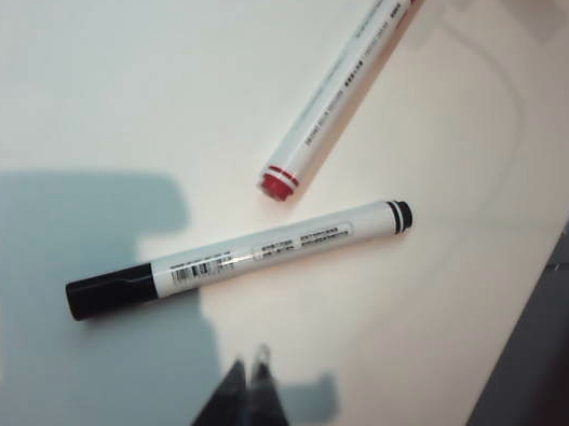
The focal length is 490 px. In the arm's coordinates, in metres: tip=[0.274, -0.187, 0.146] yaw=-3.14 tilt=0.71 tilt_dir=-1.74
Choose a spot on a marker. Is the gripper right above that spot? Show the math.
Marker: pixel (285, 167)
Going straight down, the gripper lands at: (232, 325)
Gap right in the picture ~ 0.018 m
Gap up in the picture ~ 0.067 m
Picture right, in the arm's axes = (cos(yaw), sin(yaw)) = (cos(-3.14), sin(-3.14)) = (-1.000, -0.002)
Picture up, in the arm's axes = (-sin(yaw), cos(yaw)) = (0.002, -1.000)
Move = gap right * picture right + gap up * picture up = 0.018 * (-1.000, -0.002) + 0.067 * (0.002, -1.000) = (-0.018, -0.067) m
Target = tip + move = (0.274, -0.187) + (-0.018, -0.067) = (0.256, -0.254) m
Length of the move = sqrt((-0.018)**2 + (-0.067)**2) = 0.069 m
Lined up (within 0.02 m)? 0.069 >= 0.02, so no
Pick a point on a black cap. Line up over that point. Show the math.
Black cap: pixel (91, 297)
Going straight down, the gripper lands at: (232, 325)
Gap right in the picture ~ -0.054 m
Gap up in the picture ~ 0.012 m
Picture right, in the arm's axes = (cos(yaw), sin(yaw)) = (cos(-3.14), sin(-3.14)) = (-1.000, -0.002)
Picture up, in the arm's axes = (-sin(yaw), cos(yaw)) = (0.002, -1.000)
Move = gap right * picture right + gap up * picture up = -0.054 * (-1.000, -0.002) + 0.012 * (0.002, -1.000) = (0.054, -0.012) m
Target = tip + move = (0.274, -0.187) + (0.054, -0.012) = (0.328, -0.199) m
Length of the move = sqrt(0.054**2 + (-0.012)**2) = 0.055 m
Lined up before moving (within 0.02 m)? 0.055 >= 0.02, so no
